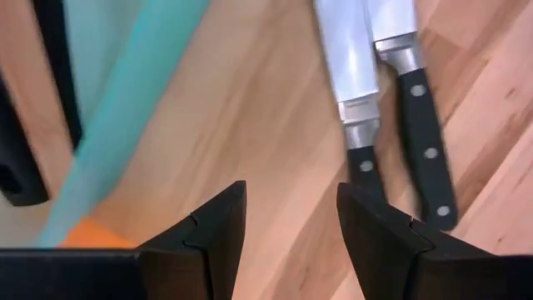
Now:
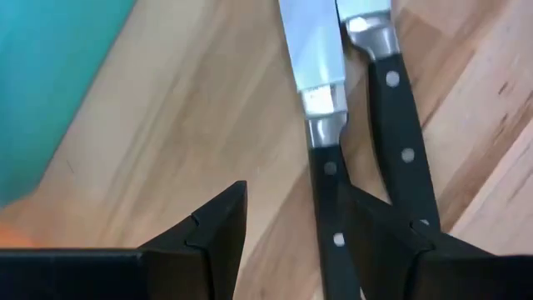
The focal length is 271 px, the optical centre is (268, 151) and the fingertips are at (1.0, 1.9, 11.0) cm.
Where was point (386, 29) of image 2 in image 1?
[410, 49]
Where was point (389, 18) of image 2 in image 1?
[413, 37]
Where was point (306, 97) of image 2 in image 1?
[343, 107]
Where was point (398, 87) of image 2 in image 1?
[421, 96]
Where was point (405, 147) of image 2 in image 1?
[428, 147]
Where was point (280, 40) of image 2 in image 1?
[320, 59]
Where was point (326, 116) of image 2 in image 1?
[361, 122]
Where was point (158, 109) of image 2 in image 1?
[216, 120]
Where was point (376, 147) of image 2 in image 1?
[402, 146]
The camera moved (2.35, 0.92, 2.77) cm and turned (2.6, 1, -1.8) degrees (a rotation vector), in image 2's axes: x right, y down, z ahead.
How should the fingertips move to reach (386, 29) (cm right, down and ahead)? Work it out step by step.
Same point in image 1: (410, 49)
Lens distortion: small
With the camera's turn undone = (410, 49) rotated by (-2.6, -1, 1.8) degrees = (405, 68)
Parallax in y = 68 - 29 = 39 px
Pixels from centre = 68 - 151 = -83 px
Depth = (focal length × move down - pixels from centre × move ahead) / parallax = (271 × 0.92 - (-83) × 2.77) / 39 = (249.32 - (-229.91)) / 39 = 479.23 / 39 = 12.3 cm
Right of the camera = (x - centre x) × depth / focal length = (386 - 268) × 12.3 / 271 = 5.4 cm
Down from the camera = (y - centre y) × depth / focal length = (29 - 151) × 12.3 / 271 = -5.5 cm
Offset = (right, down, depth) - fingertips = (5.4, -5.5, 12.3) - (1.0, 1.9, 11.0) = (4.4, -7.4, 1.3) cm
If I closed now, would that point be between the fingertips? no
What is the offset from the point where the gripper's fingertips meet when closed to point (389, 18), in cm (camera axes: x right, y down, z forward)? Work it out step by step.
Same point in image 1: (413, 37)
Lens distortion: small
With the camera's turn undone = (413, 37) rotated by (-2.6, -1, 1.8) degrees = (408, 57)
Parallax in y = 57 - 18 = 39 px
Pixels from centre = 57 - 151 = -94 px
Depth = (focal length × move down - pixels from centre × move ahead) / parallax = (271 × 0.92 - (-94) × 2.77) / 39 = (249.32 - (-260.38)) / 39 = 509.7 / 39 = 13.1 cm
Right of the camera = (x - centre x) × depth / focal length = (389 - 268) × 13.1 / 271 = 5.8 cm
Down from the camera = (y - centre y) × depth / focal length = (18 - 151) × 13.1 / 271 = -6.4 cm
Offset = (right, down, depth) - fingertips = (5.8, -6.4, 13.1) - (1.0, 1.9, 11.0) = (4.8, -8.3, 2.1) cm
If I closed now, would that point be between the fingertips? no
